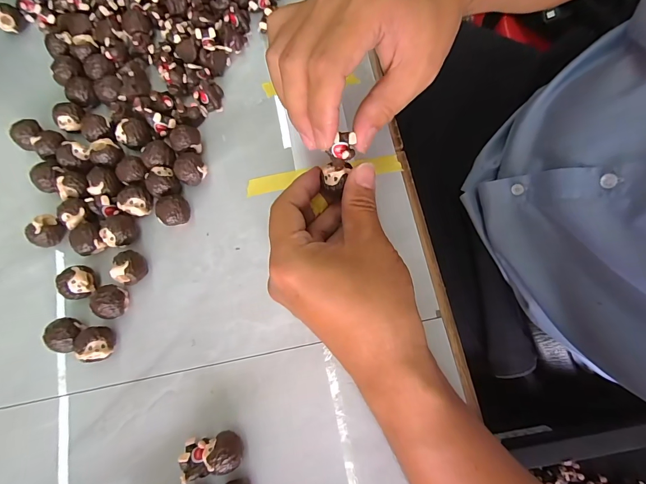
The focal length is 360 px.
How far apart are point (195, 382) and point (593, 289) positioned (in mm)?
313

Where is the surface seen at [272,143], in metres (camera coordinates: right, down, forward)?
(-0.044, -0.085, 0.308)

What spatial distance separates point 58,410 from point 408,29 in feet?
1.158

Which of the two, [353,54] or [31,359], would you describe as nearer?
[353,54]

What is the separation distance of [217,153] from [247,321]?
0.146 meters

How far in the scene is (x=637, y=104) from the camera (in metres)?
0.266

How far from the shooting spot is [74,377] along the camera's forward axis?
270 millimetres

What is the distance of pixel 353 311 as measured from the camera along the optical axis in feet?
0.643

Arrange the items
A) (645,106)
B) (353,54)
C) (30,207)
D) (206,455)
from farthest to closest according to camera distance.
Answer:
(30,207), (645,106), (206,455), (353,54)

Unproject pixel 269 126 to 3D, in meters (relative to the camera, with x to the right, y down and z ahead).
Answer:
(-0.047, -0.100, 0.311)

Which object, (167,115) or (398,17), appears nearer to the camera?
(398,17)

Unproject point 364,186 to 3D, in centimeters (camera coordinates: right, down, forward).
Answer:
(2.7, -3.7, 23.8)

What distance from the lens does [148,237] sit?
0.293 metres

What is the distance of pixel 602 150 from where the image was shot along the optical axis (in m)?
0.282

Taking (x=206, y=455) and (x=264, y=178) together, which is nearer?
(x=206, y=455)

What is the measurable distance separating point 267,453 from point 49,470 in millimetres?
158

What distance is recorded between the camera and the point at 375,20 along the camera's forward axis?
189 millimetres

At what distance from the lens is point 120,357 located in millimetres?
273

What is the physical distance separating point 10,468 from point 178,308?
16.0 cm

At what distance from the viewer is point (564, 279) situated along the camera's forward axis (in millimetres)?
301

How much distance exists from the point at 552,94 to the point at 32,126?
0.483m

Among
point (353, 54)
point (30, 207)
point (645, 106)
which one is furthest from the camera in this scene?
point (30, 207)

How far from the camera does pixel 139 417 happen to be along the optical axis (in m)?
0.261
